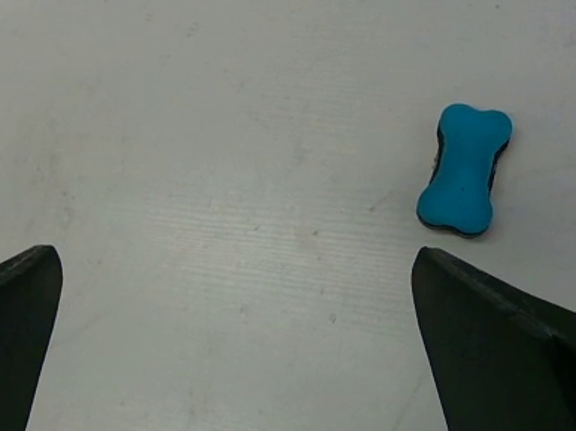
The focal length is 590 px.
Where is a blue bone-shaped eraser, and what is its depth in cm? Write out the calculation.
Position in the image: (472, 134)
Edges: (450, 228), (478, 110)
Size in pixels = sqrt((478 - 450)**2 + (228 - 110)**2) = 121 px
Actual size ~ 6.8 cm
Depth = focal length * actual size / size in pixels = 590 * 6.8 / 121 = 33.2 cm
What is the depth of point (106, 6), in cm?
43.9
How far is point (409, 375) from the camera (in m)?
0.317
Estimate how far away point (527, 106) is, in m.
0.337
